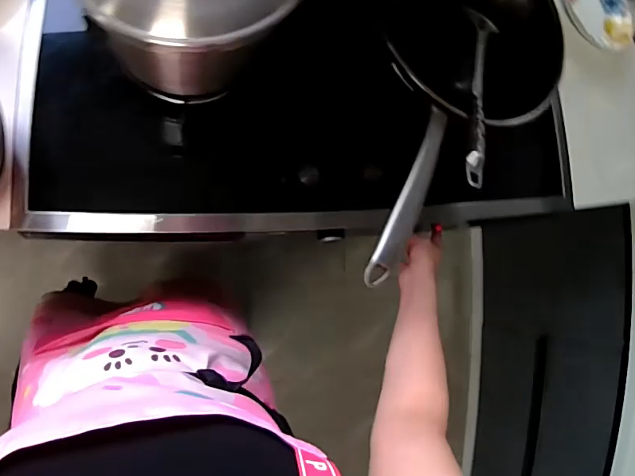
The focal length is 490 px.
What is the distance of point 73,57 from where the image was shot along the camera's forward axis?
0.57 m

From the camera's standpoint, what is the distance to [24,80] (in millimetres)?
549

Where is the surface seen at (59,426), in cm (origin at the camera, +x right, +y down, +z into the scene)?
(-14.4, 12.0, 24.8)

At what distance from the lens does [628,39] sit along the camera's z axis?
0.78 meters

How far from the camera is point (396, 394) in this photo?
19.22 inches

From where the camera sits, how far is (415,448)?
0.36 m

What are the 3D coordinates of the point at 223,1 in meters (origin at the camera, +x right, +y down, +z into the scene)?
(-0.086, -0.224, 0.422)

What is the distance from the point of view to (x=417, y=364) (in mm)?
511

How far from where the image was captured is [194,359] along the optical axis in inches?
19.23

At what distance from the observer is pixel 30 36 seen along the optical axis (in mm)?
548

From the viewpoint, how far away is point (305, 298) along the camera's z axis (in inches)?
49.14

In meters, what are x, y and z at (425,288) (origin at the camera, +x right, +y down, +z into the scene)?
(0.134, 0.066, 0.597)
